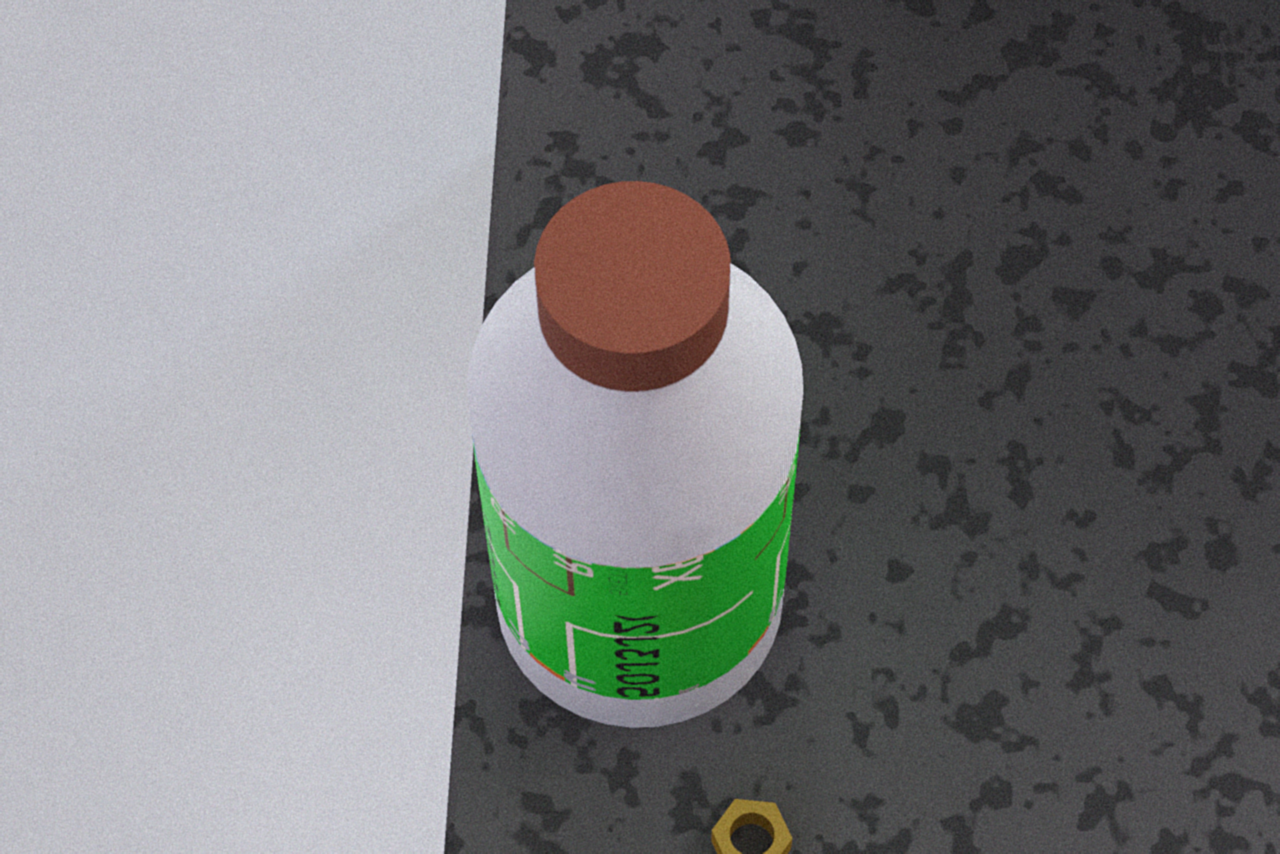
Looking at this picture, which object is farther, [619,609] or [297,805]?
[297,805]

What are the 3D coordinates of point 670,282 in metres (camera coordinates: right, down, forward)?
(0.005, -0.022, 0.428)

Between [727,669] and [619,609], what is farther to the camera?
[727,669]

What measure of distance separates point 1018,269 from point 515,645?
0.435 feet

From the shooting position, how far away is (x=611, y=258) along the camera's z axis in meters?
0.430

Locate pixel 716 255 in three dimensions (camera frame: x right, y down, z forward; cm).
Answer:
(1.2, -2.6, 43.0)

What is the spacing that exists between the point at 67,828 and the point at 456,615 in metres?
0.217

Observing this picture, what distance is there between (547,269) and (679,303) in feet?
0.069

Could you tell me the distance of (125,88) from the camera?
155.8 cm

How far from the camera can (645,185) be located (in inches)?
17.13

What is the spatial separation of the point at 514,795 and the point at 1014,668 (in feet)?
0.322

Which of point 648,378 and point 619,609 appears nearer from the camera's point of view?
point 648,378

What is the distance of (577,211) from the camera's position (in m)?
0.433

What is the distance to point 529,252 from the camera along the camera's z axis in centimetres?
57.8

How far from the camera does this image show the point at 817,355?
22.32 inches

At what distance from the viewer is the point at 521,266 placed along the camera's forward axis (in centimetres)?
57.6

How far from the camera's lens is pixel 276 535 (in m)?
1.439
